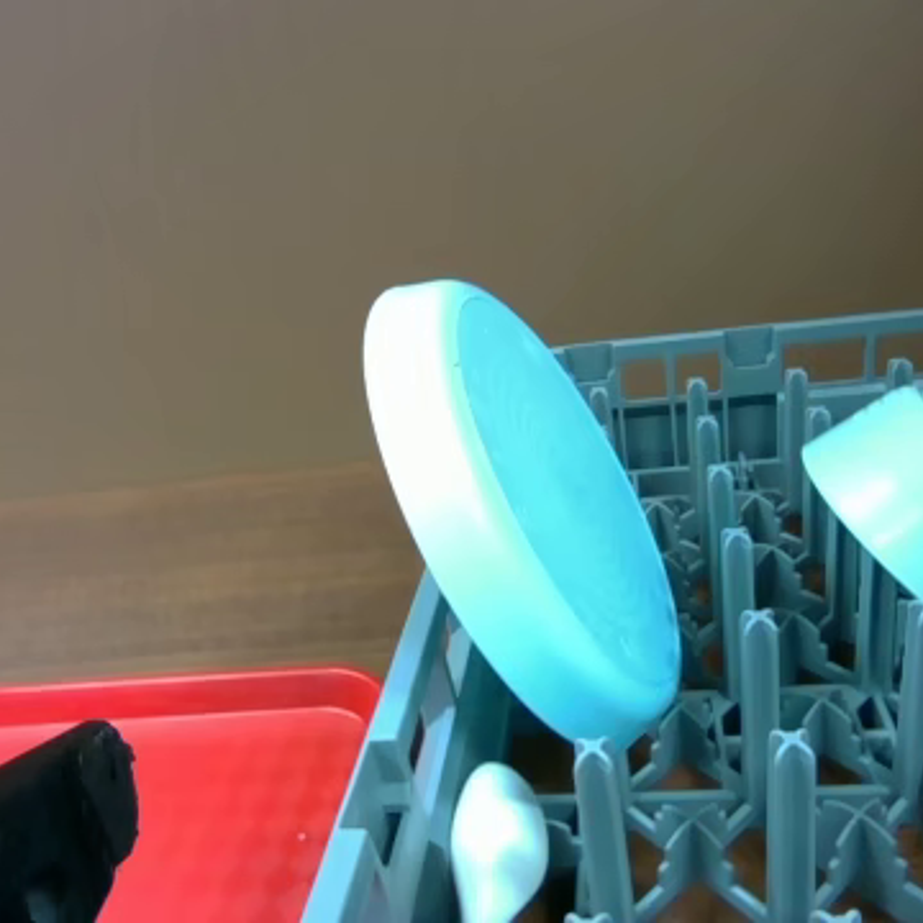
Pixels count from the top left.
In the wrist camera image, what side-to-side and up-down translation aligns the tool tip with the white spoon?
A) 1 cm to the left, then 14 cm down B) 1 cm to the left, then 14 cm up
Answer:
A
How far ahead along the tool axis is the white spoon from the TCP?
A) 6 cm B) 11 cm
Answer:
B
